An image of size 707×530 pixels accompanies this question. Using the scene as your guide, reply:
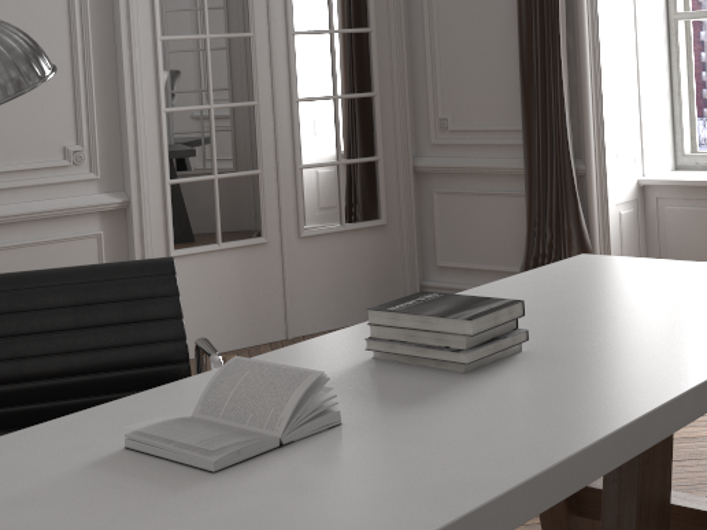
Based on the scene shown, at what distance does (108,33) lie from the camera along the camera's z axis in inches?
215

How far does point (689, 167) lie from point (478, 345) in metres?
4.09

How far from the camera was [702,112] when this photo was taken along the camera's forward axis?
878cm

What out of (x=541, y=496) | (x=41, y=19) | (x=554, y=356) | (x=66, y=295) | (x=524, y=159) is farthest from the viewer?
(x=524, y=159)

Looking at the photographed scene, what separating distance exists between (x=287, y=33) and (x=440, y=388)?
12.8 ft

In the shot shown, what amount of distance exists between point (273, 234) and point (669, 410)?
4018 millimetres

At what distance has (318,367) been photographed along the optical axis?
8.15 ft

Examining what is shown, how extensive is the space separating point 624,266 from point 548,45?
256cm

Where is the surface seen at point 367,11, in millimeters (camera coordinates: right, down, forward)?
(71, -1299, 6137)

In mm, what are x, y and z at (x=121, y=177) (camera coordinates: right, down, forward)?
(-1059, -403, 5589)

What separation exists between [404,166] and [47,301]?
371cm

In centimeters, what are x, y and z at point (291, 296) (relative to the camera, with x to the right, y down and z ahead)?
(-31, 15, 608)

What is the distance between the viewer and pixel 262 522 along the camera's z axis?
170 centimetres

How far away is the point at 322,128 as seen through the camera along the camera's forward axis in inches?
239

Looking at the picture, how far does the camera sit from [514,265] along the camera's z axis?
6145 mm

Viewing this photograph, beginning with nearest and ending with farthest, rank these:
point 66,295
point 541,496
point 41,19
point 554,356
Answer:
1. point 541,496
2. point 554,356
3. point 66,295
4. point 41,19

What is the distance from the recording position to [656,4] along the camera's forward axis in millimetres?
5968

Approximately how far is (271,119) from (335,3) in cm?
69

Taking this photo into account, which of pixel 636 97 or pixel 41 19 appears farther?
pixel 636 97

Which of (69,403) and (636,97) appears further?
(636,97)

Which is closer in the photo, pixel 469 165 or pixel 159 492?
pixel 159 492

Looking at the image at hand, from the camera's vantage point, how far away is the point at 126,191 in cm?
558

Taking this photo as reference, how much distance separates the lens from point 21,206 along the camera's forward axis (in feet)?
17.5
